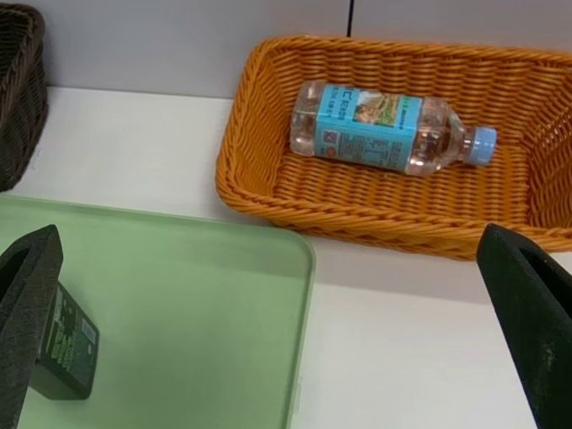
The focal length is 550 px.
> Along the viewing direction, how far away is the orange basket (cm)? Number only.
46.0
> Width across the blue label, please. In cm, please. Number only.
8.4
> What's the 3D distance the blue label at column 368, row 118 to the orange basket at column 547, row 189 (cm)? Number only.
16.3
